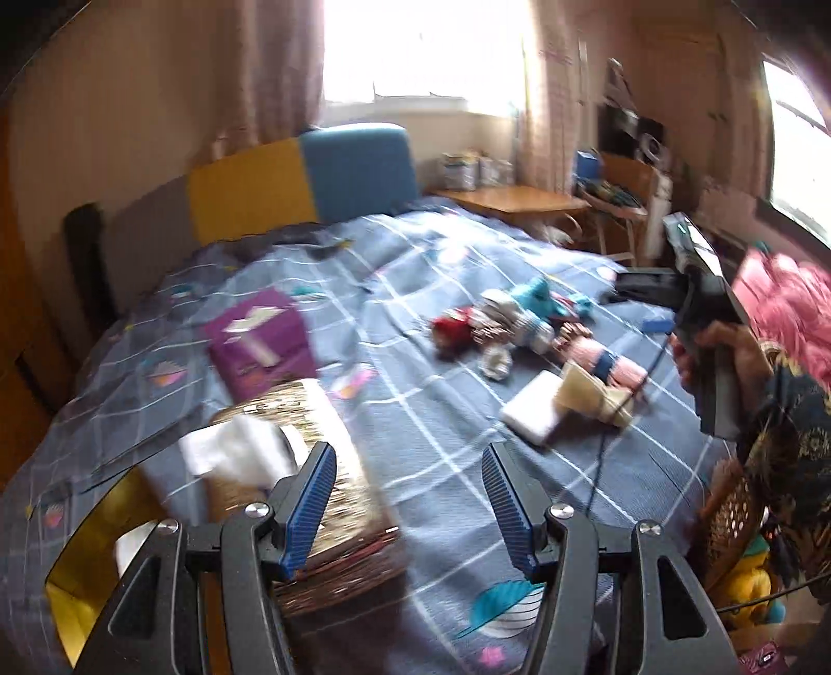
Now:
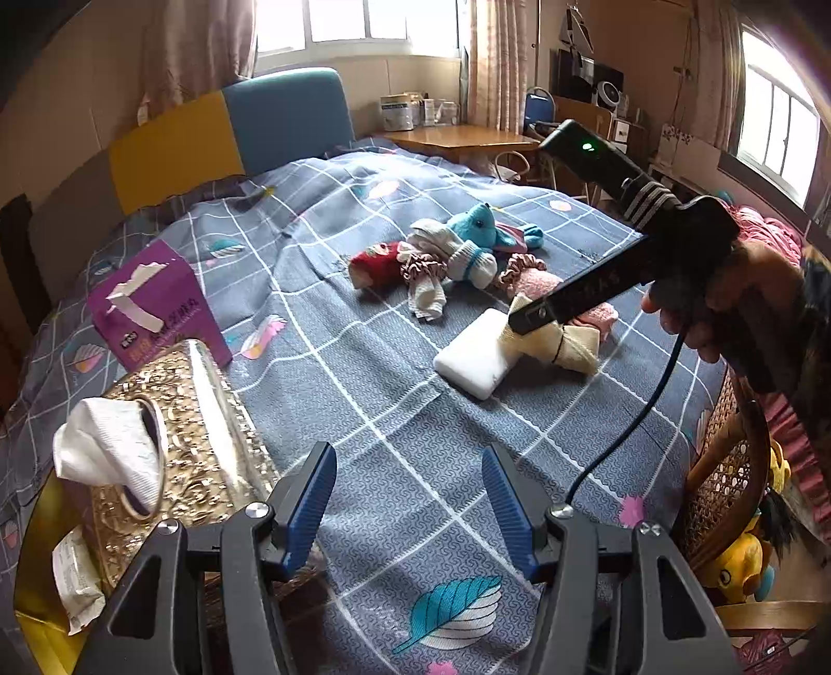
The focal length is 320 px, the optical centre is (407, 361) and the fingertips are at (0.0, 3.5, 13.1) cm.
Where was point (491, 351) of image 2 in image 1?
[546, 407]
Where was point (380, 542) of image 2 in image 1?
[452, 549]
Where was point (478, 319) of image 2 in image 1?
[535, 379]
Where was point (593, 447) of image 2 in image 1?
[622, 485]
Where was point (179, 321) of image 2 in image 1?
[289, 360]
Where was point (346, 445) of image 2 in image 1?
[428, 475]
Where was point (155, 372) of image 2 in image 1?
[281, 401]
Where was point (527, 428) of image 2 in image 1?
[571, 468]
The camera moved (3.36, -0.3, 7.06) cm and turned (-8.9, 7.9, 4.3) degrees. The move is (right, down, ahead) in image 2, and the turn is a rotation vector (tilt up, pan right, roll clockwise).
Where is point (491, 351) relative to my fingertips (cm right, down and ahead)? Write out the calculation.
Match in image 1: (546, 407)
Lens distortion: small
Corrected for the turn = (546, 407) rotated by (8.9, -7.9, -4.3) degrees = (496, 348)
Disparity in x = 496 - 491 = 5 px, too small to triangulate
Depth ≈ 28.5 cm
Right of the camera ≈ 7.7 cm
Down from the camera ≈ -0.9 cm
From the fingertips = (right, down, depth) - fingertips = (7.7, -0.9, 28.5) - (0.0, 3.5, 13.1) = (7.7, -4.4, 15.4) cm
Is that point where the fingertips would close? no
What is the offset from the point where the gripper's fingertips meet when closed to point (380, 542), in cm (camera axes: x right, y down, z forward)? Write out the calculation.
Match in image 1: (452, 549)
Lens distortion: too large to triangulate
Depth ≈ 19.0 cm
Right of the camera ≈ -1.8 cm
Down from the camera ≈ 12.2 cm
From the fingertips = (right, down, depth) - fingertips = (-1.8, 12.2, 19.0) - (0.0, 3.5, 13.1) = (-1.8, 8.7, 5.9) cm
Is that point where the fingertips would close? no
